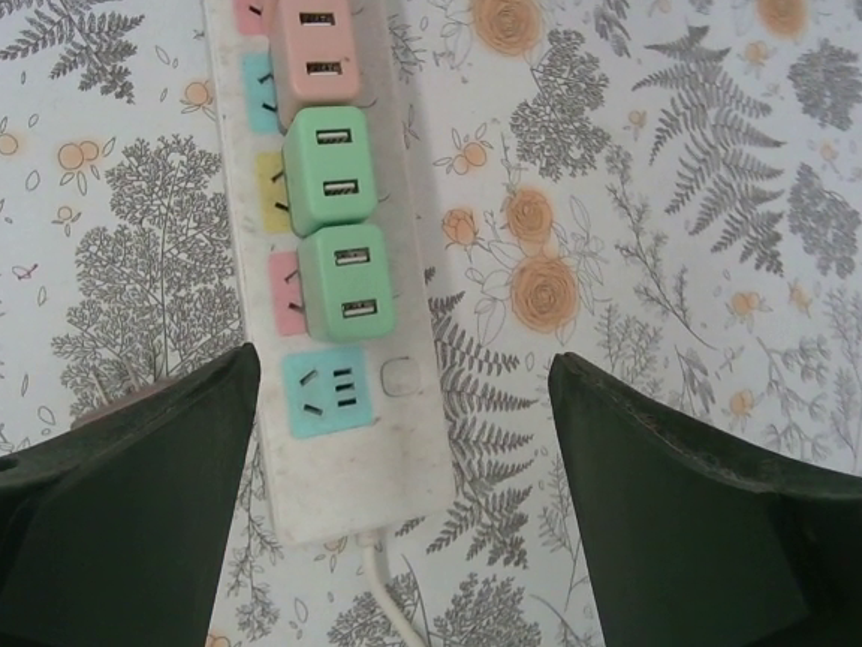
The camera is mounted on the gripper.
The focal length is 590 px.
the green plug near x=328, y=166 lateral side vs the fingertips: Left.
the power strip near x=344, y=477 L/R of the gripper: Left.
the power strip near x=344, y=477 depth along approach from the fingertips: 1.5 centimeters.
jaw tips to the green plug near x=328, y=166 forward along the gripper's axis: 8.1 centimeters.
